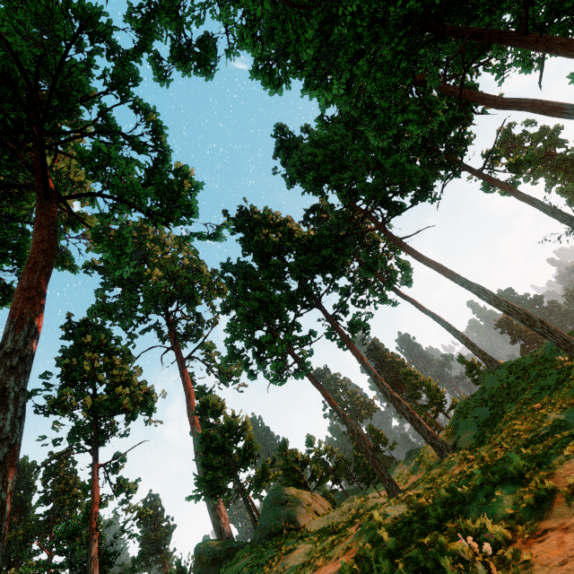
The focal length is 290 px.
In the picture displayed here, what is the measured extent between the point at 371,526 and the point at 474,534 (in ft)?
15.4

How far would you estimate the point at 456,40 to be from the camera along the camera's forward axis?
41.3 feet

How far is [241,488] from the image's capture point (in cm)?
2569

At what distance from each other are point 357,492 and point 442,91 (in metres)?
54.5

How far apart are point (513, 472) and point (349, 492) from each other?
4992 cm

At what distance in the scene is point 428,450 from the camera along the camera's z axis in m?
21.9

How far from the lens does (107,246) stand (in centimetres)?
972

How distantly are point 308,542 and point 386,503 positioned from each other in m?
4.70

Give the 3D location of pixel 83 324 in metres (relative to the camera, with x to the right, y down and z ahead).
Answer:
(-22.83, 4.18, 32.25)

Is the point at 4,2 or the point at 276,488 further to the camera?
the point at 276,488

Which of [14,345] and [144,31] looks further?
[144,31]

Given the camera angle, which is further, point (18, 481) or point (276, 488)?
point (18, 481)

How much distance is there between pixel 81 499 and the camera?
4912 cm

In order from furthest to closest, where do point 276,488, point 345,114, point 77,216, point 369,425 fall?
point 369,425 → point 345,114 → point 276,488 → point 77,216

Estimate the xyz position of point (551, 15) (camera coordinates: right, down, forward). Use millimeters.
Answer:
(9088, -9335, 9875)

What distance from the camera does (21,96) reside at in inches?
409

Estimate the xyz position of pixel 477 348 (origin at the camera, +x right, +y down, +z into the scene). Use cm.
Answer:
(1680, 542, 2530)

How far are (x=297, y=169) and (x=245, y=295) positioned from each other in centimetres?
1198

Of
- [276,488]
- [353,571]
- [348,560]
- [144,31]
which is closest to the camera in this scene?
[353,571]

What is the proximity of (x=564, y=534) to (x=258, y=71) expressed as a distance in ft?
43.3

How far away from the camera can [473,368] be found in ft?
117

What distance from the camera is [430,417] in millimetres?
53938

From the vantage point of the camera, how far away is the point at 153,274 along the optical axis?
121ft
